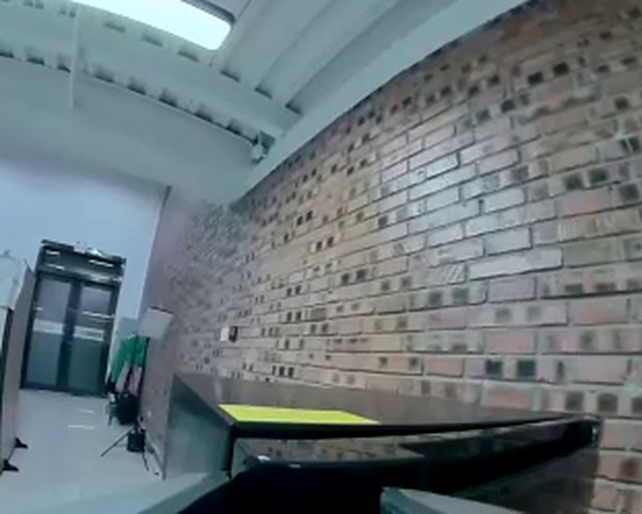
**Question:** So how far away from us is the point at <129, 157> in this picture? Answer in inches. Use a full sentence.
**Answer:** The z-distance from the camera to the point at <129, 157> is 78.8 inches.

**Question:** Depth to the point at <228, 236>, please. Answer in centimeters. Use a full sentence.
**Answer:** In camera coordinates, the point at <228, 236> has a depth of 237.7 centimeters.

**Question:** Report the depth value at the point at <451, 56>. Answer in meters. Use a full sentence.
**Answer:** The distance from the camera to the point at <451, 56> is 1.071 meters.

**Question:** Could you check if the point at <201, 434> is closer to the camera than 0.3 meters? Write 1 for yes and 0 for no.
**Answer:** 1

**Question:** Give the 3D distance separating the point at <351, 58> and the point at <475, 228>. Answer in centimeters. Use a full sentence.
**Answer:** As the crow flies, the point at <351, 58> to the point at <475, 228> is 131.9 centimeters.

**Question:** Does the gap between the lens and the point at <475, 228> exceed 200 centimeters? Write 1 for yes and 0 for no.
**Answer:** 0

